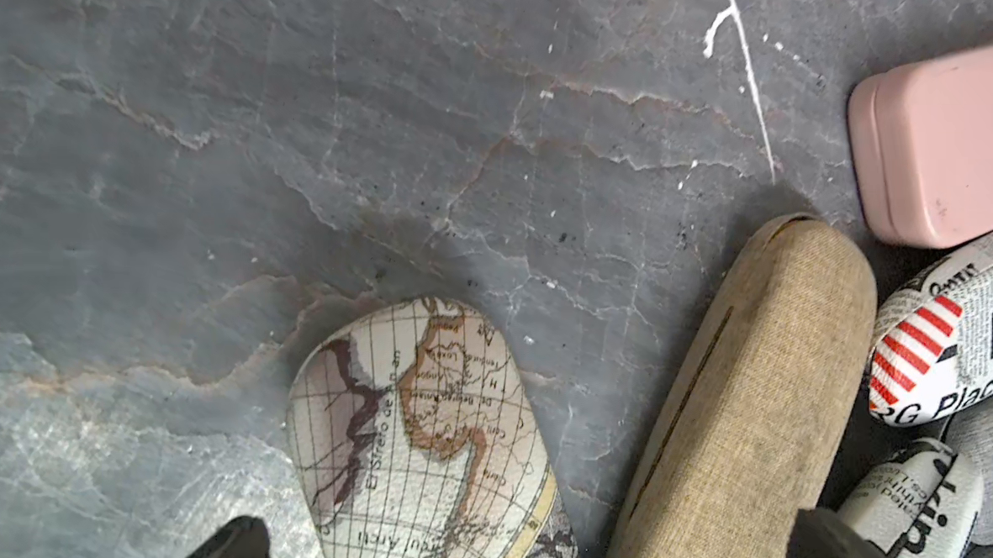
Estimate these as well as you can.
Operator: Are the gripper and the tan case at pixel <732, 454> aligned to within 4.1 cm?
A: No
B: Yes
Robot: A: No
Operator: you're the gripper. is the map-print case at pixel <452, 497> less than 13 cm from your fingertips?
A: Yes
B: No
Robot: A: Yes
Operator: Along the approach vector, what's the offset from the TCP to the tan case at pixel <732, 454>?
A: 11.1 cm
B: 6.9 cm
Robot: B: 6.9 cm
